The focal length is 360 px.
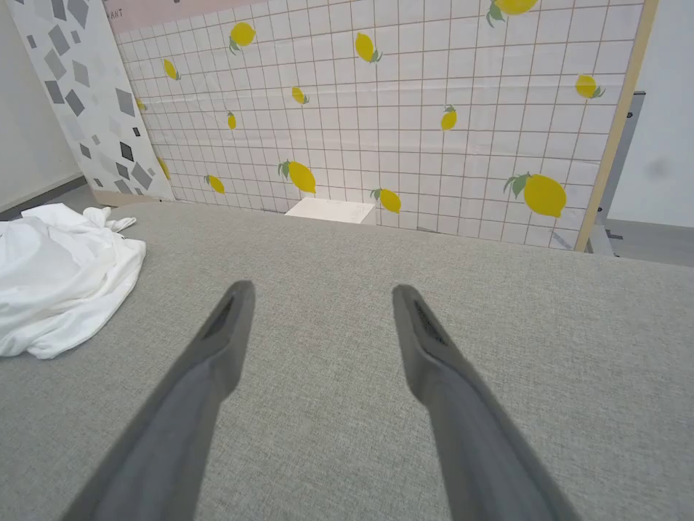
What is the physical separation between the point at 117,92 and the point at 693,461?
1.445 meters

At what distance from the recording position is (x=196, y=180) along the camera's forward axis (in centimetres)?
118.1

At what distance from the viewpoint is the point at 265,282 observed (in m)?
0.321

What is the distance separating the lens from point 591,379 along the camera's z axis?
0.217 m

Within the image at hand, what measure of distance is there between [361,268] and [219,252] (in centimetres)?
15.7

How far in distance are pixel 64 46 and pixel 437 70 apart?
1210 millimetres

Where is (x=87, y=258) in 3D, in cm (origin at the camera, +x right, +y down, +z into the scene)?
(-25.2, -0.2, 32.2)

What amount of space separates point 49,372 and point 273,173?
2.812 ft

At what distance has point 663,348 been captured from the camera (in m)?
0.235

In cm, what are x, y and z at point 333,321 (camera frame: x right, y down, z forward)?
(-1.0, 4.6, 27.1)

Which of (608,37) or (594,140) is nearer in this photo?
(608,37)

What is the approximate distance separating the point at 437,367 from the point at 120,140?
1484mm

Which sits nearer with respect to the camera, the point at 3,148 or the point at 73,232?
the point at 73,232

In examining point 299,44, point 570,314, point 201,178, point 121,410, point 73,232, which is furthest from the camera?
point 201,178

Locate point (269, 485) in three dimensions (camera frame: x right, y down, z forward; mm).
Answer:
(-39, 114, 177)

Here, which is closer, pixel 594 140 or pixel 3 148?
pixel 594 140

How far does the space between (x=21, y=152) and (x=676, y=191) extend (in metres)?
2.417

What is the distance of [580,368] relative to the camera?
22.4cm

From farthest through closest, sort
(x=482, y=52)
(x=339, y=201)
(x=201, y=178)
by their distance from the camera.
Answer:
(x=201, y=178) > (x=339, y=201) > (x=482, y=52)

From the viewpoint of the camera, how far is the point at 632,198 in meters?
0.886

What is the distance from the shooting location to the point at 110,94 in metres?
1.108

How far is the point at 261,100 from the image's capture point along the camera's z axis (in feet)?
2.996

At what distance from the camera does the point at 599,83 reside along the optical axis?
2.116 ft
